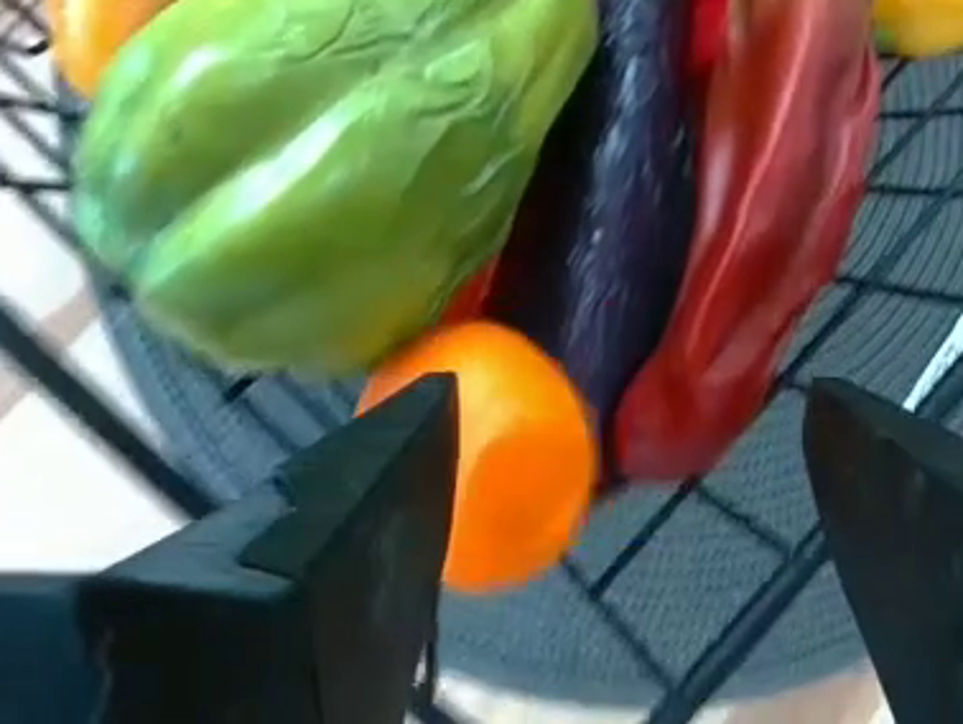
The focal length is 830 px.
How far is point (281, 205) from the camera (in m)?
0.112
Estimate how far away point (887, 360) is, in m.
0.277
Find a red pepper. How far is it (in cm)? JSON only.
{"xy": [757, 164], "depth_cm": 14.5}
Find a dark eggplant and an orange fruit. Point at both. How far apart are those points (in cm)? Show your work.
Dark eggplant: at (620, 189), depth ~ 16.5 cm
Orange fruit: at (500, 442), depth ~ 12.9 cm
Gap across the image ~ 4.8 cm
Depth gap = 16.5 - 12.9 = 3.6 cm
Straight-line distance = sqrt(gap across the image**2 + depth gap**2) = sqrt(4.8**2 + 3.6**2) = 6.0 cm
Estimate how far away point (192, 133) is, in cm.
11.0
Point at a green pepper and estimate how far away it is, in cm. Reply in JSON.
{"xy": [327, 138], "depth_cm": 11.3}
